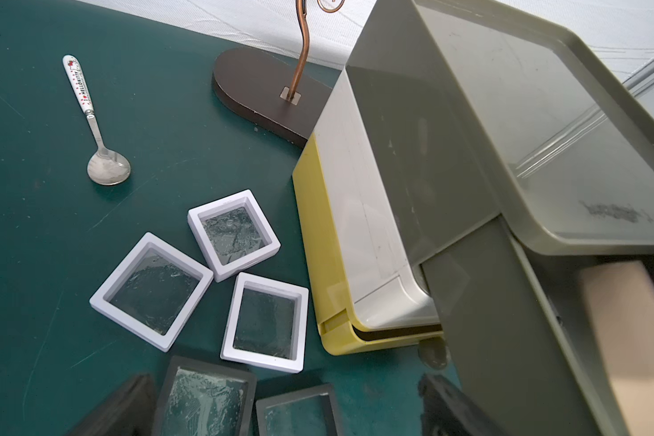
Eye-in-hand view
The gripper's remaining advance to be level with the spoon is two hundred thirteen millimetres.
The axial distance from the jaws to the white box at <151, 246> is one hundred sixty-six millimetres.
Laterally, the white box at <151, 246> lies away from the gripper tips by one hundred twenty-one millimetres to the left.
